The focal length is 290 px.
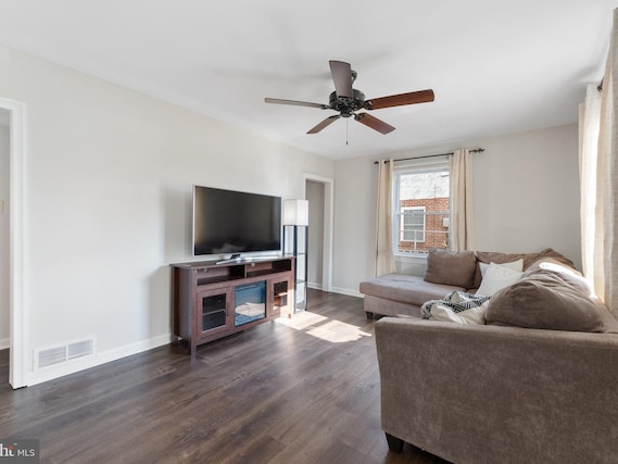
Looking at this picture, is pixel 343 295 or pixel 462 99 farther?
pixel 343 295

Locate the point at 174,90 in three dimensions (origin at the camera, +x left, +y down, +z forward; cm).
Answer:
(127, -134, 273)

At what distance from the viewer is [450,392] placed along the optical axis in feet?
4.44

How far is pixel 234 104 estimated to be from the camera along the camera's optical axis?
3.01 meters

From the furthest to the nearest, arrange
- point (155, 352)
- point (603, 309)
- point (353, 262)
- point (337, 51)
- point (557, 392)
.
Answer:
point (353, 262)
point (155, 352)
point (337, 51)
point (603, 309)
point (557, 392)

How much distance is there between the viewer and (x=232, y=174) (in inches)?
143

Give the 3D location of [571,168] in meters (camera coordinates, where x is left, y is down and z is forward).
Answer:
(-3.15, -0.76, 3.42)

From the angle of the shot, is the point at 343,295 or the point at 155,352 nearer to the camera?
the point at 155,352

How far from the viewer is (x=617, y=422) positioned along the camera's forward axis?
1088 mm

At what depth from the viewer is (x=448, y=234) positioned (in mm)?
4308

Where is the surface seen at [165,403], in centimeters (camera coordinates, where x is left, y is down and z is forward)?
(99, 118, 200)

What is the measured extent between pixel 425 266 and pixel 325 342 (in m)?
2.24

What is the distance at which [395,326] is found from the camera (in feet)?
4.85

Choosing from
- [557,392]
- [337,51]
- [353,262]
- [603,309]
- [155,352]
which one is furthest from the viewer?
[353,262]

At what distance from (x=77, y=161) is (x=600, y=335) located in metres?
3.47

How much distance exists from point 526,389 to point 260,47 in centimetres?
249

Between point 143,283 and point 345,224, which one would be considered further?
point 345,224

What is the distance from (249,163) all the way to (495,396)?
345 centimetres

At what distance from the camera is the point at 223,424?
70.9 inches

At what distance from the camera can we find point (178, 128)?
306 centimetres

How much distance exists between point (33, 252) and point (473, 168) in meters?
4.90

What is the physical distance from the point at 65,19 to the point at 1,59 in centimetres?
73

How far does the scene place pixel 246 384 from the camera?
2.26 metres
